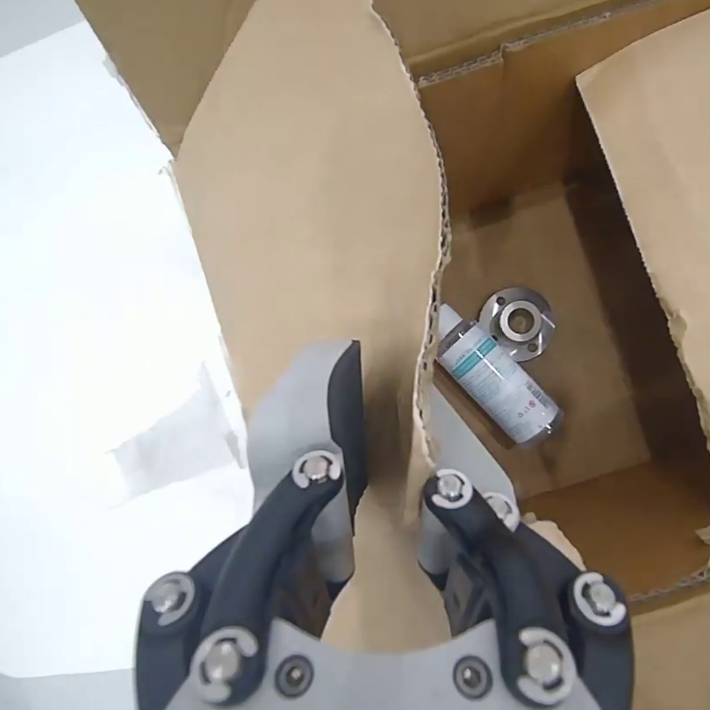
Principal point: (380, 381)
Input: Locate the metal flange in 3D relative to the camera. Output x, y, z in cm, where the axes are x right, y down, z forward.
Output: (9.0, -4.0, 29.8)
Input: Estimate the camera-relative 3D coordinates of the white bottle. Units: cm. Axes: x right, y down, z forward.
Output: (7.4, -0.1, 28.4)
